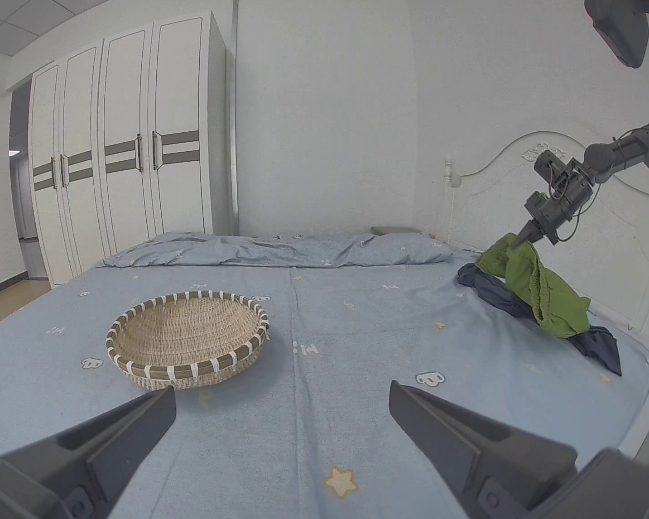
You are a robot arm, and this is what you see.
- how about the spot at pixel x=212, y=348, is it farther than 9.9 in from the camera
Answer yes or no.
- Yes
- how about the spot at pixel x=86, y=245, is it farther than 100 in from the camera
Answer yes or no.
- No
- how about the spot at pixel x=223, y=397, is it farther than 23 in from the camera
Answer yes or no.
- No
- how about the spot at pixel x=220, y=335, is it farther than 30 in from the camera
Answer yes or no.
- No
- how about the spot at pixel x=232, y=200, is it farther than 110 in from the camera
Answer yes or no.
- No
- how about the spot at pixel x=450, y=198, is it farther than 24 in from the camera
Answer yes or no.
- Yes
- does the spot at pixel x=262, y=215 exceed 58 in in distance from the camera
Answer yes or no.
- Yes
- what is distance between the spot at pixel x=450, y=198 and the spot at pixel x=262, y=215
Use inches.
- 55.0 in
